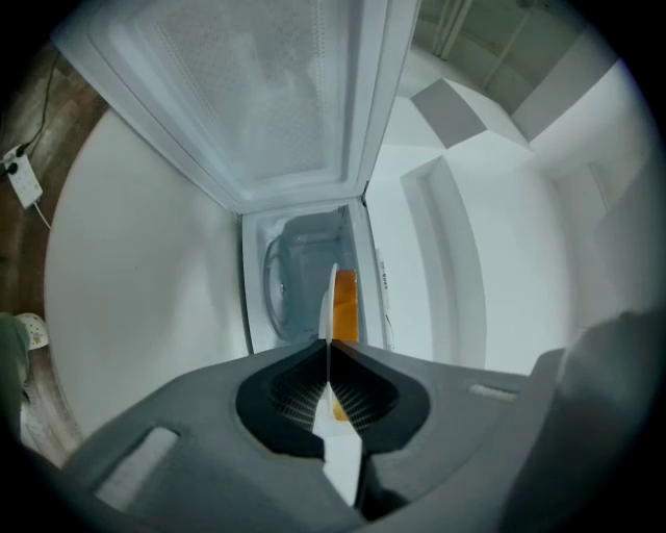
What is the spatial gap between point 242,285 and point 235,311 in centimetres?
5.3

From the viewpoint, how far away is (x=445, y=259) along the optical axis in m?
0.601

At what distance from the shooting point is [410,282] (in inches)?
23.27

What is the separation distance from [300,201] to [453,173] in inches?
25.24

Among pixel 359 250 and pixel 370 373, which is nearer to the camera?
pixel 370 373

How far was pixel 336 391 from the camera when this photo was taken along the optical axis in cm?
9.7

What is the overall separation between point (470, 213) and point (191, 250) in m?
0.787

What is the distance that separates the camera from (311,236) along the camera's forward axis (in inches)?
19.34

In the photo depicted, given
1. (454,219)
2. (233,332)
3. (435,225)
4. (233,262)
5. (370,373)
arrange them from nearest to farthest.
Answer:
(370,373) < (233,332) < (233,262) < (454,219) < (435,225)

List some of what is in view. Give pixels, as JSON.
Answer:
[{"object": "plate", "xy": [327, 301]}]

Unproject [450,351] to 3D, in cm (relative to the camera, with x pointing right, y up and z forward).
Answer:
(52.8, -38.2, 55.5)

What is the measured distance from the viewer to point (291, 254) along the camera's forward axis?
1.703ft

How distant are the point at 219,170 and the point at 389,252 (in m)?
0.588

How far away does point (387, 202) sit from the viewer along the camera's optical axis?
2.066 ft

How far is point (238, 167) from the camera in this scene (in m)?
0.168

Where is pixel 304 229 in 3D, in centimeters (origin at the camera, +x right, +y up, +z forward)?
(-7.8, 10.4, 43.6)

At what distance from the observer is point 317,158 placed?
0.181 metres

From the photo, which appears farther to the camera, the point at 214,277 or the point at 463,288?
the point at 463,288
